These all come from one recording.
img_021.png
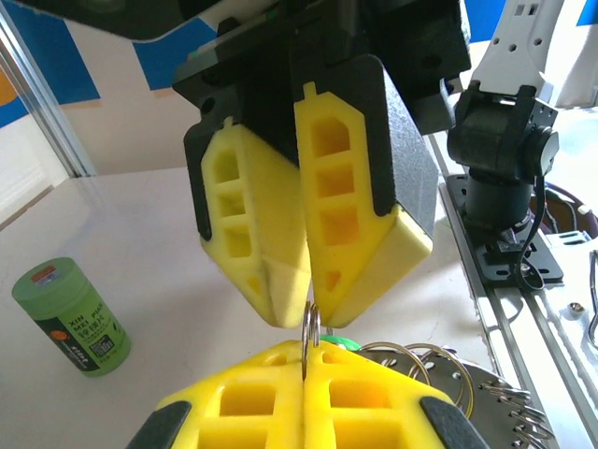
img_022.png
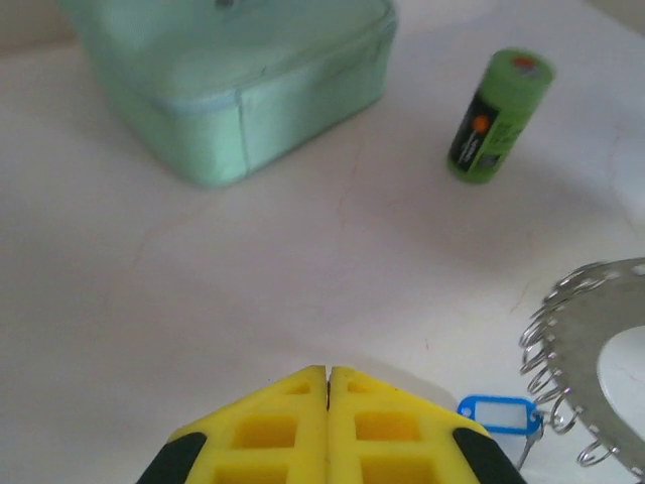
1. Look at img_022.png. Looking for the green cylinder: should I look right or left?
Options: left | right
right
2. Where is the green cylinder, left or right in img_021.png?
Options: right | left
left
